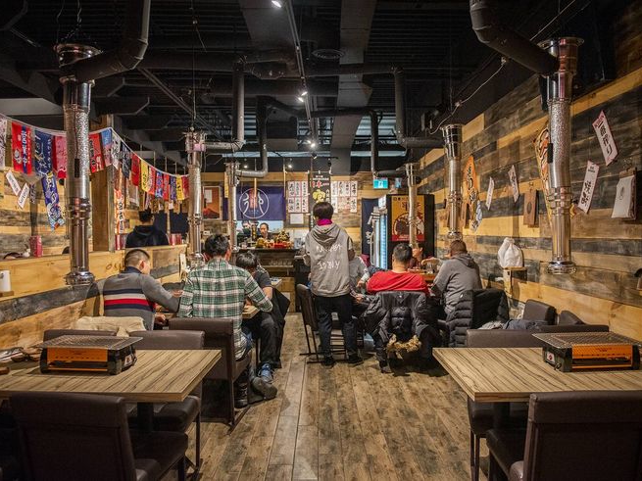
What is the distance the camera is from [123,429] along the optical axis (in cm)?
171

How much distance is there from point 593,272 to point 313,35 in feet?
12.8

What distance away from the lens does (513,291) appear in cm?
514

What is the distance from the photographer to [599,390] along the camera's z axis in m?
1.79

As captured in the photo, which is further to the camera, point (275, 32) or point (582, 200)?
point (275, 32)

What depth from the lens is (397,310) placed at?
4.77 metres

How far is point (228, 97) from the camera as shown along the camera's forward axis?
836cm

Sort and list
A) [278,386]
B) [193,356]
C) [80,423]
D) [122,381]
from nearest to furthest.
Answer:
[80,423] < [122,381] < [193,356] < [278,386]

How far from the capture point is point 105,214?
5297 mm

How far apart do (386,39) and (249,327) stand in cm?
407

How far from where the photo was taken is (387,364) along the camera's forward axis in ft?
16.3

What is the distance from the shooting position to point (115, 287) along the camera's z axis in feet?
12.4

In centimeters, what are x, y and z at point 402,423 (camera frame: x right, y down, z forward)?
(64, 144, 364)

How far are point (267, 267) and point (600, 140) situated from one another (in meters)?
6.25

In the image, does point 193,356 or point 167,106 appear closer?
point 193,356

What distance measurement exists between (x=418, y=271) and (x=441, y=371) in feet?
6.97

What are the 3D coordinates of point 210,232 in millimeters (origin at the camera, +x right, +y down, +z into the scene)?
(-2988, -211, 12521)

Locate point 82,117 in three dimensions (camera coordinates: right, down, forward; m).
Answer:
(-1.51, -0.78, 2.96)

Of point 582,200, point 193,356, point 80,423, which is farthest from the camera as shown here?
point 582,200

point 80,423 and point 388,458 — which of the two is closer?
point 80,423

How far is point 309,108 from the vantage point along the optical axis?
777 cm

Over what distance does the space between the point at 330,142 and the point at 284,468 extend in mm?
9184

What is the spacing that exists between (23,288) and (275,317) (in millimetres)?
2413
